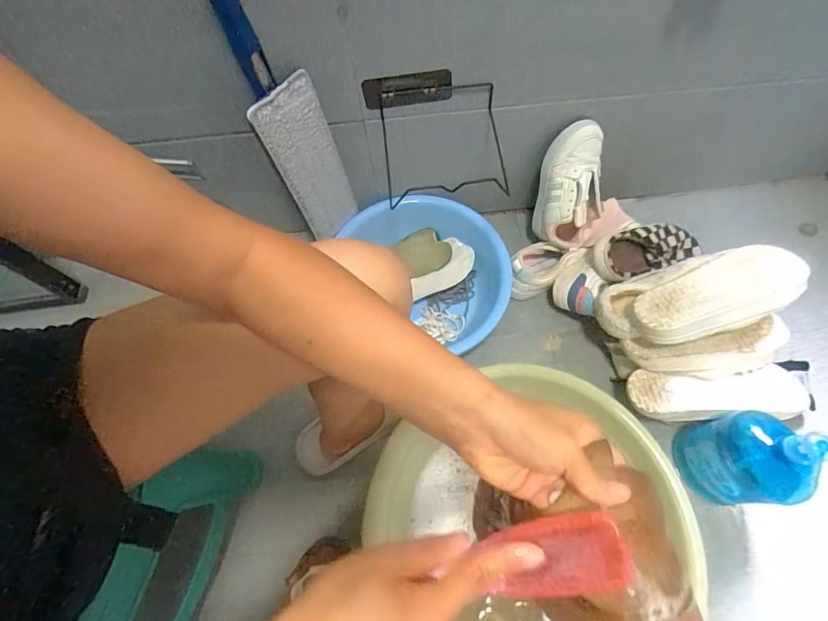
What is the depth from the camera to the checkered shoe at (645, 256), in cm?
82.3
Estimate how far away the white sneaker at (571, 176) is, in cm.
78.0
